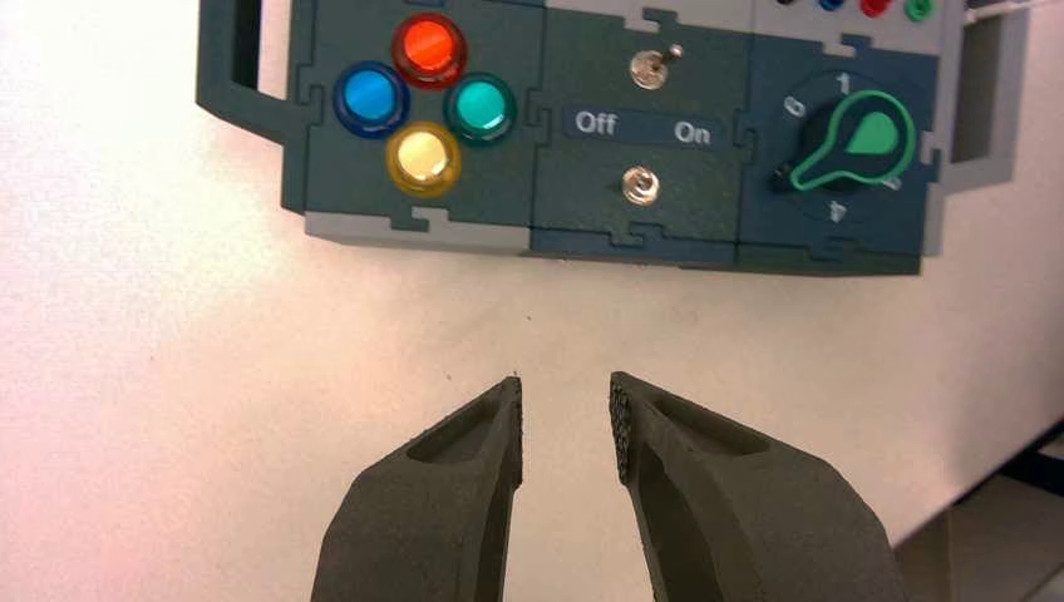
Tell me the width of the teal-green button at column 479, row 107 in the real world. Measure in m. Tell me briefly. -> I'd say 0.030 m.
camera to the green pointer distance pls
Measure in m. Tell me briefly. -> Roughly 0.242 m from the viewpoint.
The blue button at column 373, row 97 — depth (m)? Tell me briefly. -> Maybe 0.230 m.
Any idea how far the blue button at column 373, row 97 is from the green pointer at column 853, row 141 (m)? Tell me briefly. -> It's about 0.213 m.
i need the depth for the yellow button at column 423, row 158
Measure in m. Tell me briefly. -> Looks like 0.234 m.
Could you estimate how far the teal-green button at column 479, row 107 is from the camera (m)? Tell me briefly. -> 0.234 m, roughly.
